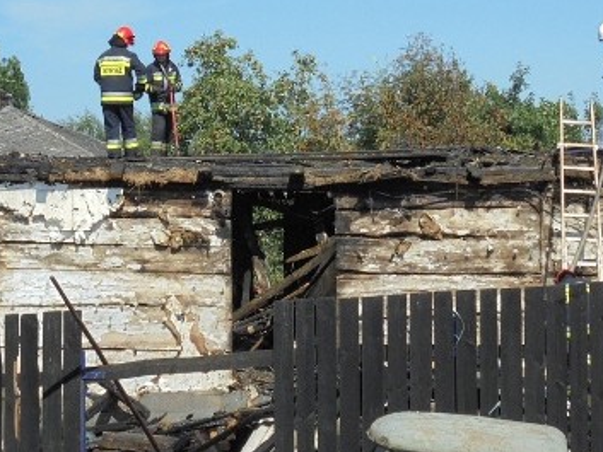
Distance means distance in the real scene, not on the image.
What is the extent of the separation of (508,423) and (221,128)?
24889 millimetres

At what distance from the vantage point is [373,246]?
1531 centimetres

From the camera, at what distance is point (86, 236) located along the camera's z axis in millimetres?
15841

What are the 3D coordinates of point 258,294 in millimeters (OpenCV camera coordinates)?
(-571, 913, 17738)

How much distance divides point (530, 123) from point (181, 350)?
19.5 meters

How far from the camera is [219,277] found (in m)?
15.8

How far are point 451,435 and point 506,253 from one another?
7.43m

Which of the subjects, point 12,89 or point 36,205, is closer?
point 36,205

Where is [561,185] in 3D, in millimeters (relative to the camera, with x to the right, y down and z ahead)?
(2853, -451, 14557)

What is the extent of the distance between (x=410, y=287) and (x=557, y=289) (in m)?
5.63

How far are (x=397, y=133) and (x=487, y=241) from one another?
1814 centimetres

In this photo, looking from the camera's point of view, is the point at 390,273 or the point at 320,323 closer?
the point at 320,323

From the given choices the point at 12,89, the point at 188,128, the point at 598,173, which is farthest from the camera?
the point at 12,89

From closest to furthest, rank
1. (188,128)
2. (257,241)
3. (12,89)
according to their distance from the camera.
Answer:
(257,241) → (188,128) → (12,89)

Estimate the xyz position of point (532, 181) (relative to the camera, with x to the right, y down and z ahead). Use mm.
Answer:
(2585, -499, 14851)

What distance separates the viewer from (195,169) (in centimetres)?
1552

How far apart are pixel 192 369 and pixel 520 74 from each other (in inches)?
1171

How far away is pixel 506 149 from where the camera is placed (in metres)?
15.9

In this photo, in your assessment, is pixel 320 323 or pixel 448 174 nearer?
pixel 320 323

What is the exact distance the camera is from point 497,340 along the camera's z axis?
31.6ft

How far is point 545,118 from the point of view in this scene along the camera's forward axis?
107 feet

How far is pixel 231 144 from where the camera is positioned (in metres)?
32.4

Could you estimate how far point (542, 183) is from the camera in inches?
586
